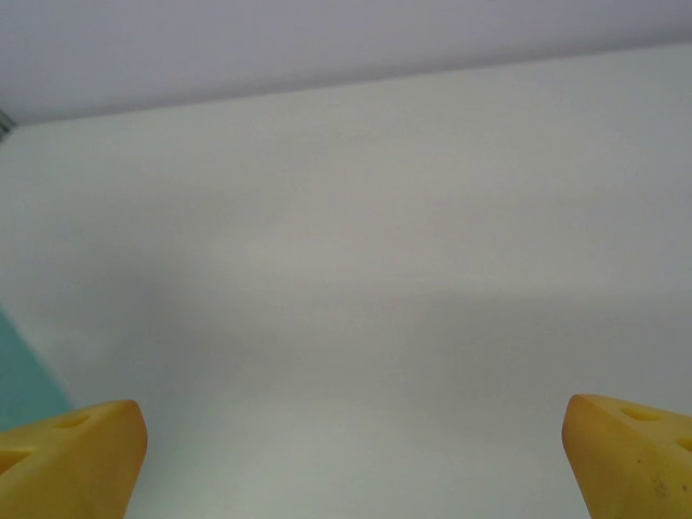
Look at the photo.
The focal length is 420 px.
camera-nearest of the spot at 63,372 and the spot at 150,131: The spot at 63,372
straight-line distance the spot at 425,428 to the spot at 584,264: 18.2cm
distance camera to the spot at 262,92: 59.8cm
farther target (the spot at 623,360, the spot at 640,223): The spot at 640,223
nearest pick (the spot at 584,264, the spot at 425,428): The spot at 425,428
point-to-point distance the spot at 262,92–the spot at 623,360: 53.6cm
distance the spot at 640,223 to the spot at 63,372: 51.8cm
